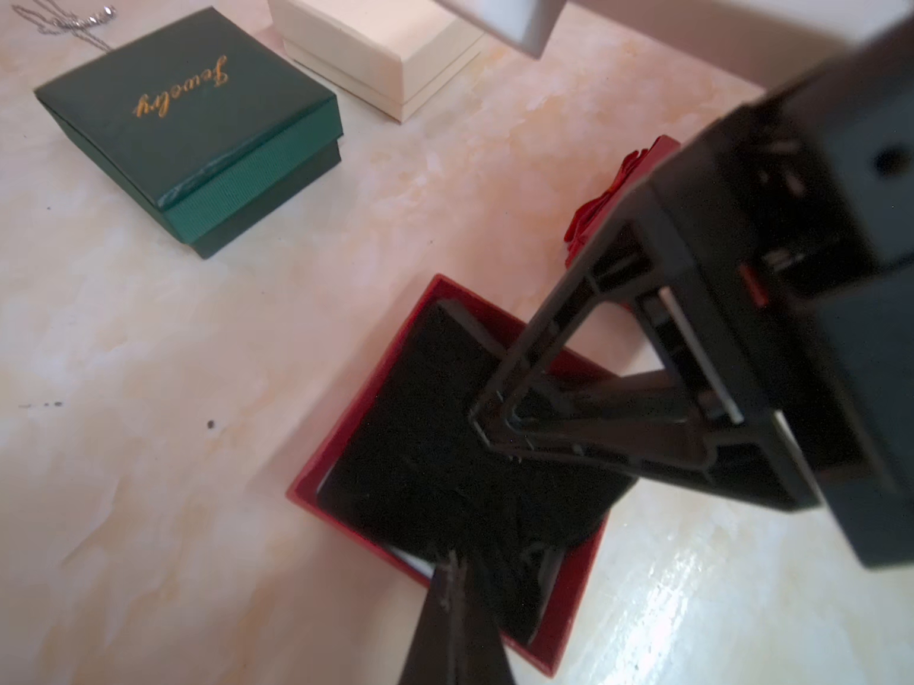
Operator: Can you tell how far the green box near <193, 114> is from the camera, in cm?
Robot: It's about 15.8 cm away.
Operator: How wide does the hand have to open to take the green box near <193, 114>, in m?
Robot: 0.083 m or so.
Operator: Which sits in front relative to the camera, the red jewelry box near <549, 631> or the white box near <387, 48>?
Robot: That's the red jewelry box.
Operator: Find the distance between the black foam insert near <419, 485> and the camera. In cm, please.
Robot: That's 12.1 cm.
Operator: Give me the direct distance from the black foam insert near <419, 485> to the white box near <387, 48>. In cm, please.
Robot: Close to 18.5 cm.
